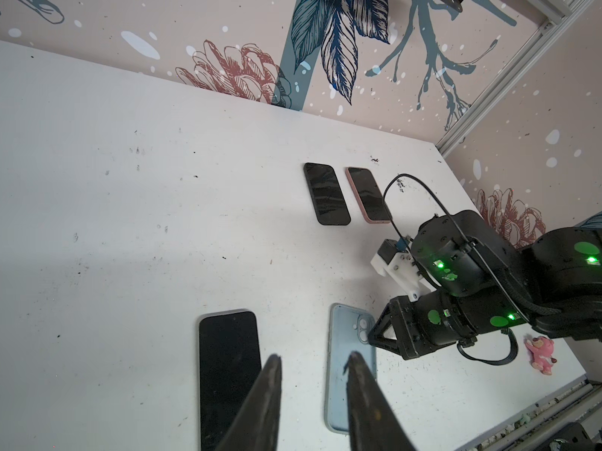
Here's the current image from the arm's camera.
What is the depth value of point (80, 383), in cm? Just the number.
26.4
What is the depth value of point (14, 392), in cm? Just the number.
24.8
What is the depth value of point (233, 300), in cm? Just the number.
35.8
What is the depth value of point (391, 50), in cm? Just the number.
62.4
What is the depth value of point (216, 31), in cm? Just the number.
52.0
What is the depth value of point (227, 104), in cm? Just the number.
58.7
